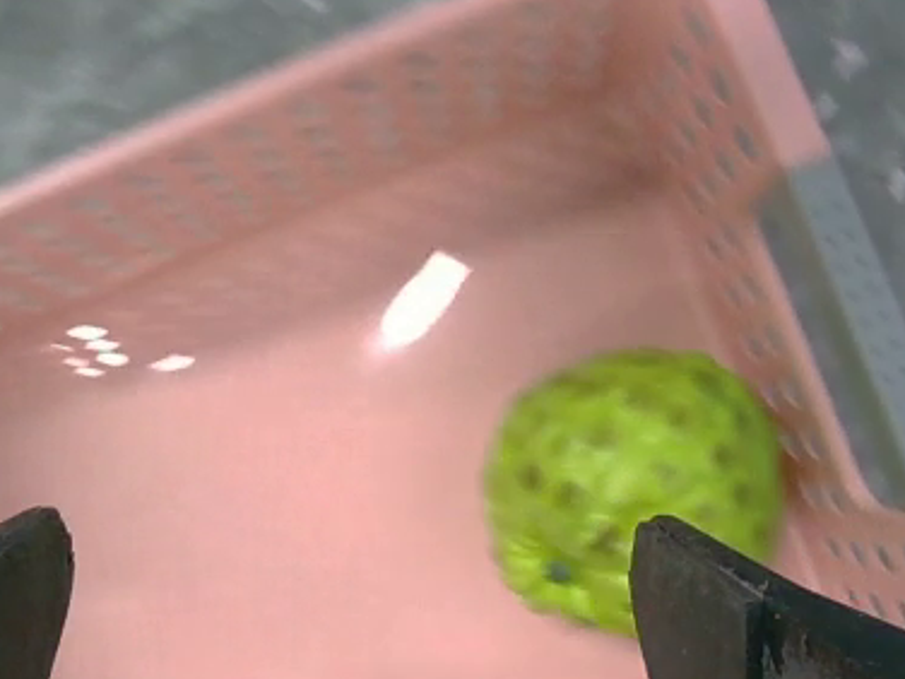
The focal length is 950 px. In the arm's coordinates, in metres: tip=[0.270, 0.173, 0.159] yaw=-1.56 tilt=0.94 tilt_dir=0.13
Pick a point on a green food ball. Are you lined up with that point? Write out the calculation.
Green food ball: at (634, 437)
Spot straight below the gripper: (452, 496)
Gap right in the image ≈ 0.047 m
Gap up in the image ≈ 0.015 m
Image right, in the arm's axes = (cos(yaw), sin(yaw)) = (cos(-1.56), sin(-1.56)) = (0.011, -1.000)
Image up, in the arm's axes = (-sin(yaw), cos(yaw)) = (1.000, 0.011)
Move = gap right × image right + gap up × image up = 0.047 × (0.011, -1.000) + 0.015 × (1.000, 0.011) = (0.016, -0.047) m
New position = tip + move = (0.270, 0.173) + (0.016, -0.047) = (0.286, 0.126) m
Length of the move = √(0.016² + (-0.047)²) = 0.050 m
Lined up (within 0.02 m)? 0.050 ≥ 0.02, so no
